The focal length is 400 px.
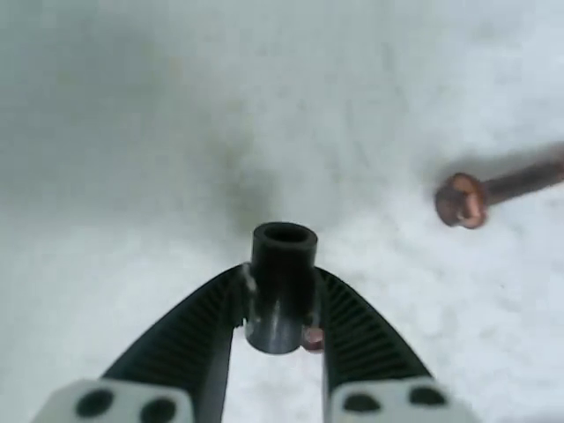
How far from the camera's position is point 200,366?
0.288 feet

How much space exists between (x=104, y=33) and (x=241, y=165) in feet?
0.172

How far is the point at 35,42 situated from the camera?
0.107 m

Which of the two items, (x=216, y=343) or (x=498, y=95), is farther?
(x=498, y=95)

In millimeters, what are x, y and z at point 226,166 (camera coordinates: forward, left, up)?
(127, 20, 14)

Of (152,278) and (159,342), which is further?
(152,278)

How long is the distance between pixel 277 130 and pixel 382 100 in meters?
0.036

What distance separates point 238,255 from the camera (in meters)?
0.138

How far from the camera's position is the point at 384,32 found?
0.124 meters

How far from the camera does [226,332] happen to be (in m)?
0.110

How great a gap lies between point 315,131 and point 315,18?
33mm

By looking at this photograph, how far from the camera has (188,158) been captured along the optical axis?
0.124m

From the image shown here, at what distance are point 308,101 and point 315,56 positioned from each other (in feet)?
0.044

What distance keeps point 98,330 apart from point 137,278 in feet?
0.077

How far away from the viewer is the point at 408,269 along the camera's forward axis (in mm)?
153

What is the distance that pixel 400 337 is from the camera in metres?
0.097

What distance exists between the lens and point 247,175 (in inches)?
5.10

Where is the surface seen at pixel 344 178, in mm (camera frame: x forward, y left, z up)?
(136, -19, 11)

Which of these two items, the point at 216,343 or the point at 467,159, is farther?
the point at 467,159

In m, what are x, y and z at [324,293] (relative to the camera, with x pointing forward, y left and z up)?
(0.114, -0.010, -0.023)
